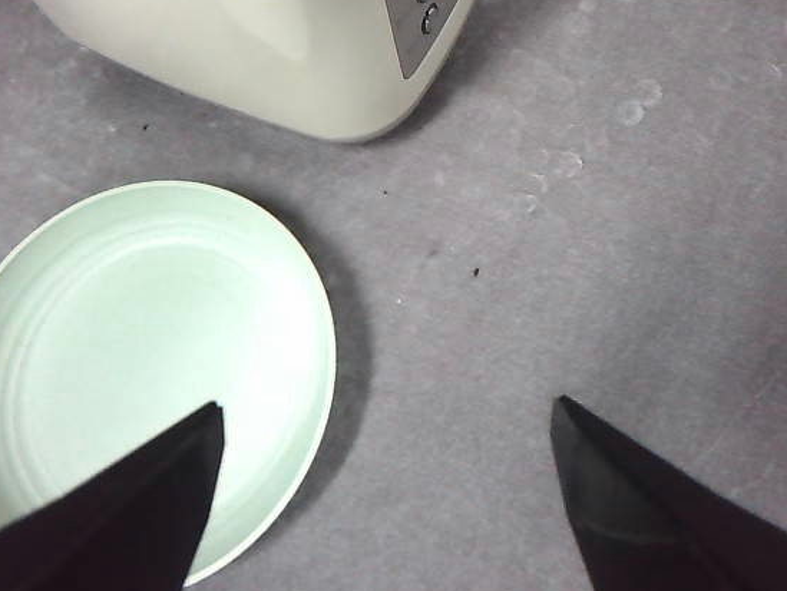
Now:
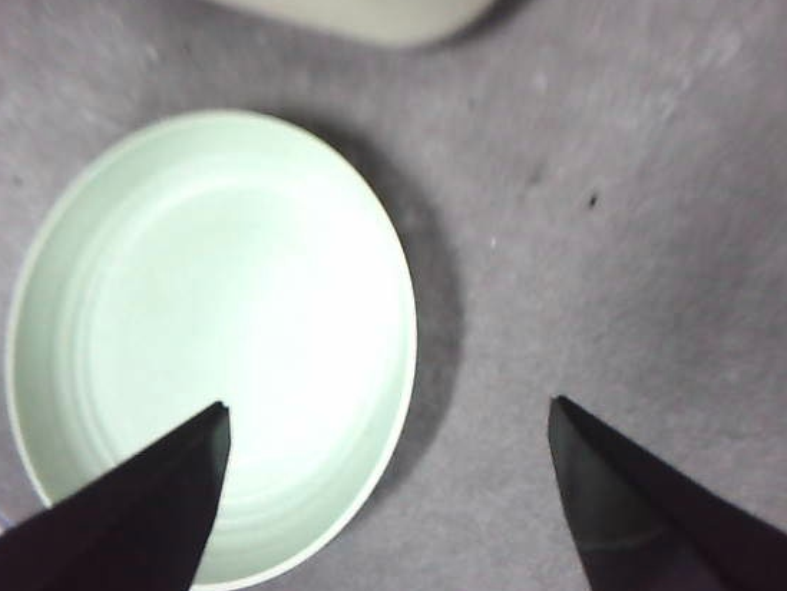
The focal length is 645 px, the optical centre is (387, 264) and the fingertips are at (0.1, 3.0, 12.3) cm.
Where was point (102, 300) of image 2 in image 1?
[41, 340]
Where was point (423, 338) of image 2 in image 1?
[338, 377]
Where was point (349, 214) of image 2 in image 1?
[283, 270]
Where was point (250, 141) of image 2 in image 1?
[199, 206]
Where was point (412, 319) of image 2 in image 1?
[332, 357]
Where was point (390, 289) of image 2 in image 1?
[315, 332]
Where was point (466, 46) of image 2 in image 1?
[382, 148]
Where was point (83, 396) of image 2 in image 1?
[12, 430]
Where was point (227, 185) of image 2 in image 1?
[173, 242]
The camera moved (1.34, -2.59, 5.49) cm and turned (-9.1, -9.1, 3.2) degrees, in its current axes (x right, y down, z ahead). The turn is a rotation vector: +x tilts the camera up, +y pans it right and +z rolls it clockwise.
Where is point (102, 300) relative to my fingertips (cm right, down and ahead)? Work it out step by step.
In image 1: (41, 340)
Lens distortion: small
Without the rotation = (41, 340) rotated by (9.1, 9.1, -3.2) degrees = (167, 250)
Disparity in x = 167 - 102 = 65 px
Pixels from centre = 167 - 387 = -220 px
Depth = (focal length × move right - pixels from centre × move ahead) / disparity = (645 × 1.34 - (-220) × 5.49) / 65 = (864.3 - (-1207.8)) / 65 = 2072.1 / 65 = 31.9 cm
Right of the camera ≈ -13.9 cm
Down from the camera ≈ 1.8 cm
Offset = (right, down, depth) - fingertips = (-13.9, 1.8, 31.9) - (0.1, 3.0, 12.3) = (-14.0, -1.2, 19.6) cm
Between the fingers? no
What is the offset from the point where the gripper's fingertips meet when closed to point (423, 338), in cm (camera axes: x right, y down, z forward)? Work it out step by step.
In image 1: (338, 377)
Lens distortion: small
Without the rotation = (338, 377) rotated by (9.1, 9.1, -3.2) degrees = (444, 273)
Disparity in y = 273 - 338 = -65 px
Pixels from centre = 273 - 264 = 9 px
Depth = (focal length × move down - pixels from centre × move ahead) / disparity = (645 × (-2.59) - 9 × 5.49) / (-65) = (-1670.55 - 49.41) / (-65) = -1719.96 / (-65) = 26.5 cm
Right of the camera = (x - centre x) × depth / focal length = (423 - 387) × 26.5 / 645 = 1.5 cm
Down from the camera = (y - centre y) × depth / focal length = (338 - 264) × 26.5 / 645 = 3.0 cm
Offset = (right, down, depth) - fingertips = (1.5, 3.0, 26.5) - (0.1, 3.0, 12.3) = (1.4, 0.0, 14.2) cm
Between the fingers? no
